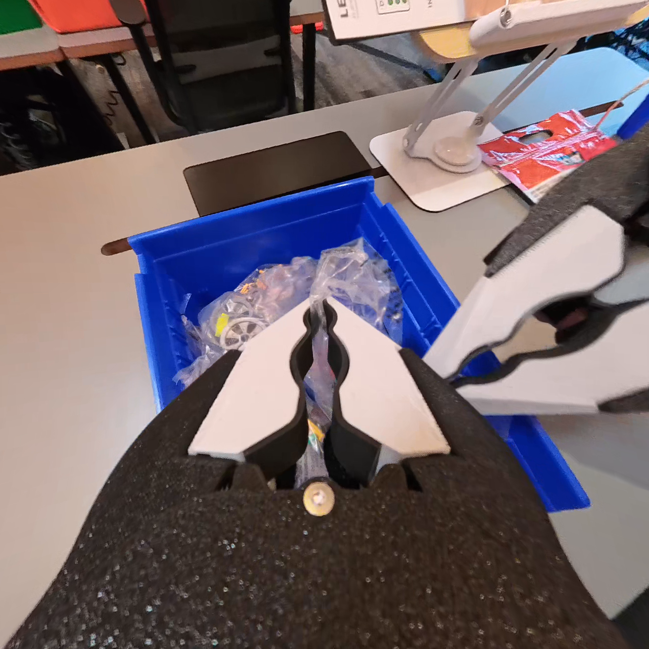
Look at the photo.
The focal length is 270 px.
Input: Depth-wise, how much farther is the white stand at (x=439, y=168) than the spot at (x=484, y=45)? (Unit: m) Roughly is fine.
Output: 0.16 m.
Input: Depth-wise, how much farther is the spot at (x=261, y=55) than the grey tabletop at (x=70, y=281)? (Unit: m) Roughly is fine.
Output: 0.72 m.
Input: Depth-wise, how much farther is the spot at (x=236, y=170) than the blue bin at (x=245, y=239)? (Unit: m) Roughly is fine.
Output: 0.14 m.
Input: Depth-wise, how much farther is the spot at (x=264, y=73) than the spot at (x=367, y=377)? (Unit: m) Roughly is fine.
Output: 1.00 m.
